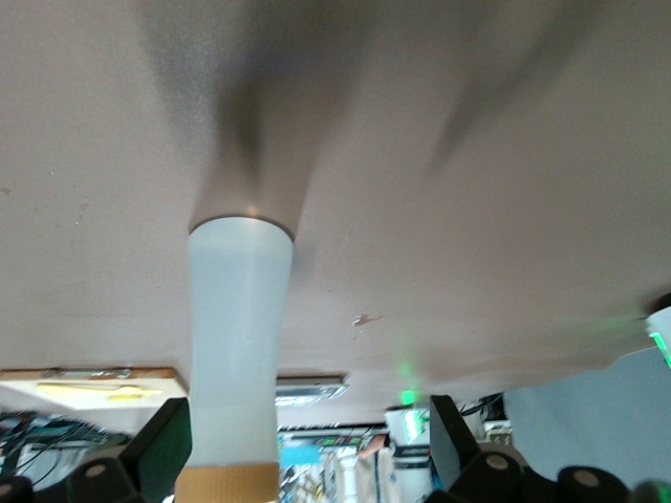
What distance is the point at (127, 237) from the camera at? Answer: 0.268 m
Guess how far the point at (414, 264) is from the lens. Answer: 0.334 m
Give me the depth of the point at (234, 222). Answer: 0.252 m
